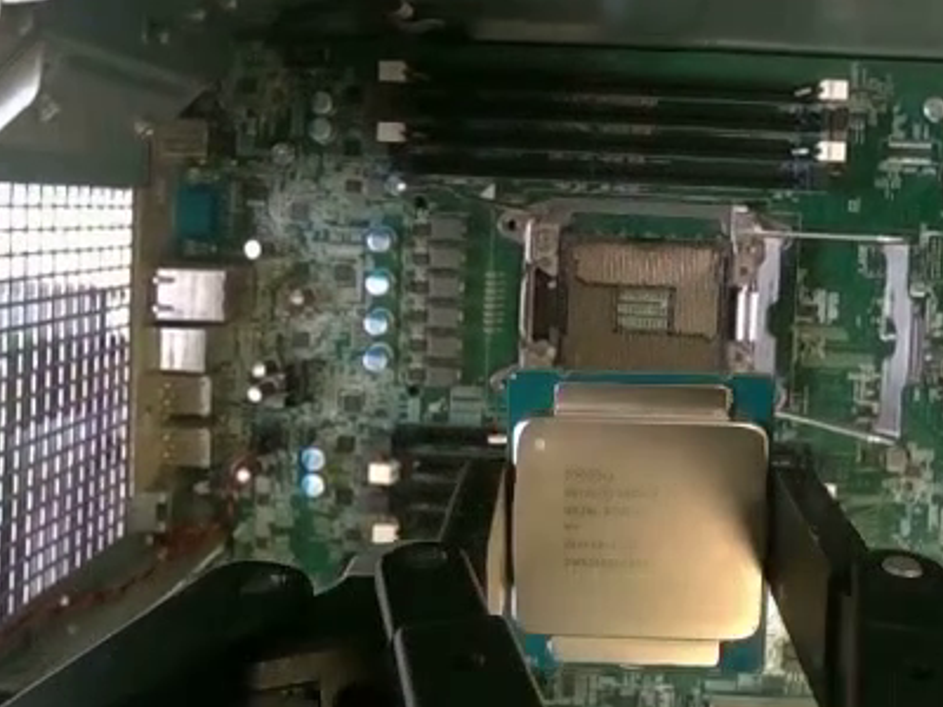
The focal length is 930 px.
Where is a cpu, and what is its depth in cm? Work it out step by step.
Location: (640, 529)
Edge pixels: (629, 666), (639, 379)
Span in the image = √((639 − 629)² + (666 − 379)²) = 287 px
Actual span ≈ 4.3 cm
Distance = focal length × actual span ÷ span in the image = 930 × 4.3 ÷ 287 = 13.9 cm
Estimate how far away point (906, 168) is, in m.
0.33
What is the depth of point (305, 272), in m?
0.33
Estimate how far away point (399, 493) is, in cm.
32.6
